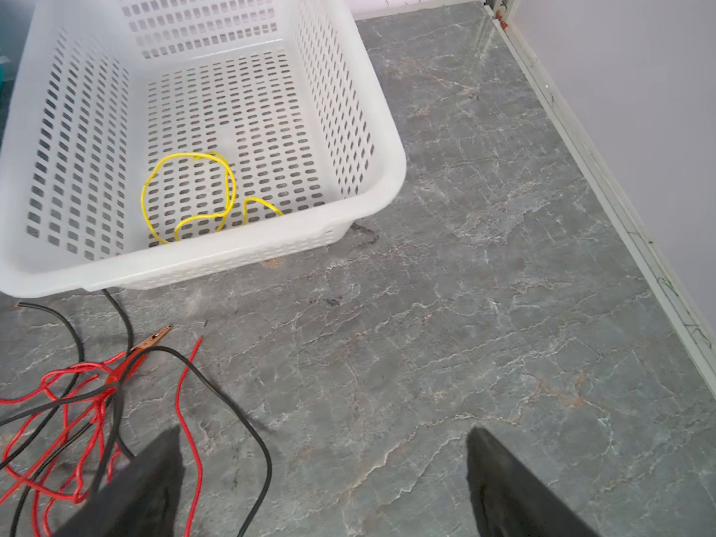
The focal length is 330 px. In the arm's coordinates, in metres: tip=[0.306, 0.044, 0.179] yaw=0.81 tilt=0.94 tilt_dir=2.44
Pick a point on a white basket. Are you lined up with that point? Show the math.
White basket: pixel (210, 61)
Where the gripper would land if lowered vertically: (337, 441)
Offset right in the image ≈ -0.144 m
Offset up in the image ≈ 0.385 m
Image right, in the arm's axes = (cos(yaw), sin(yaw)) = (cos(0.81), sin(0.81)) = (0.689, 0.724)
Image up, in the arm's axes = (-sin(yaw), cos(yaw)) = (-0.724, 0.689)
Move = offset right × image right + offset up × image up = -0.144 × (0.689, 0.724) + 0.385 × (-0.724, 0.689) = (-0.378, 0.161) m
New position = tip + move = (0.306, 0.044) + (-0.378, 0.161) = (-0.072, 0.205) m
Length of the move = √((-0.378)² + 0.161²) = 0.411 m
Lined up (within 0.02 m)? 0.411 ≥ 0.02, so no
